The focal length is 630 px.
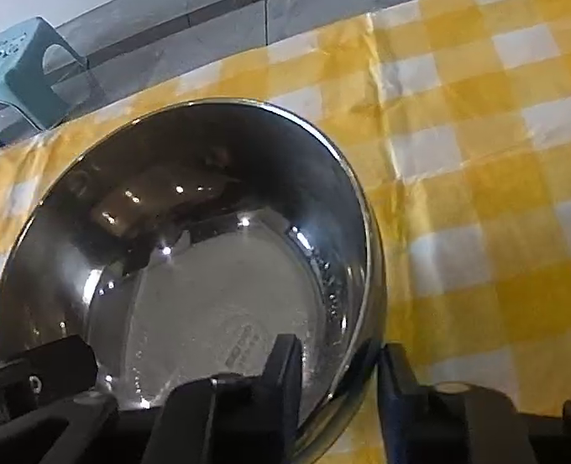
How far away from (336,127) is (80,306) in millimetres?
164

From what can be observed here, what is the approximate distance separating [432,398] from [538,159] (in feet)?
0.61

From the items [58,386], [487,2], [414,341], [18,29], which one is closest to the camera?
[58,386]

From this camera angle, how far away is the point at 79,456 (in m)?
0.07

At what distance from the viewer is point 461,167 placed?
0.26m

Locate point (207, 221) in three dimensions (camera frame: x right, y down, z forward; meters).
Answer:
(-0.024, -0.003, 0.192)

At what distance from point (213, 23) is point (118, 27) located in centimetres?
27.1

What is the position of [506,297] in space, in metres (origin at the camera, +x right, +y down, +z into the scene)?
(0.082, 0.025, 0.224)

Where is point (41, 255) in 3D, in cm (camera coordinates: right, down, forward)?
(-7.6, 0.8, 18.6)

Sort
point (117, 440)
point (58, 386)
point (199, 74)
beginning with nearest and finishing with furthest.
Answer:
point (117, 440) → point (58, 386) → point (199, 74)

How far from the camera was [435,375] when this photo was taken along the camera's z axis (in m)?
0.22

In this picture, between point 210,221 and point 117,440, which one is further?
point 210,221

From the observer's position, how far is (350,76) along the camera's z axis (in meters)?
0.32

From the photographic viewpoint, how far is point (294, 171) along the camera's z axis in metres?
0.17

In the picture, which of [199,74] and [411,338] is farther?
[199,74]

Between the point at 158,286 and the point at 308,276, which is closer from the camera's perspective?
the point at 308,276

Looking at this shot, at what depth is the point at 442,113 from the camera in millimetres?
286

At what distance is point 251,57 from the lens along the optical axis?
36.8cm

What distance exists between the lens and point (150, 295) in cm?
19.1

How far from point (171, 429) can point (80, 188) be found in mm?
123

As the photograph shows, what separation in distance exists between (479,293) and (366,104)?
0.397ft

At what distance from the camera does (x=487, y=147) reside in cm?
26.4
